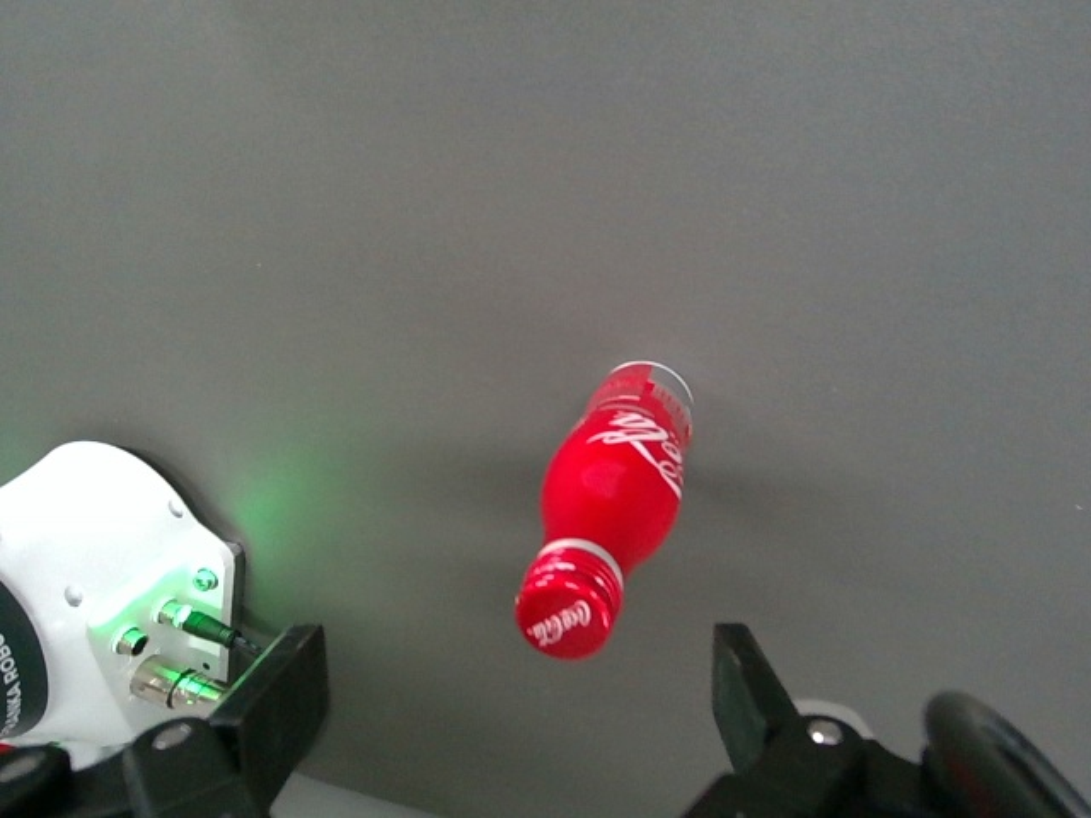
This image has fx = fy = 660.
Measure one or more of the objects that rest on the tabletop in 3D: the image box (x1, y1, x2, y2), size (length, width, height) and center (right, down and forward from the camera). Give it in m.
red coca-cola bottle: [515, 361, 692, 660]; [0.042, 0.040, 0.184]; [0.030, 0.018, 0.252] m

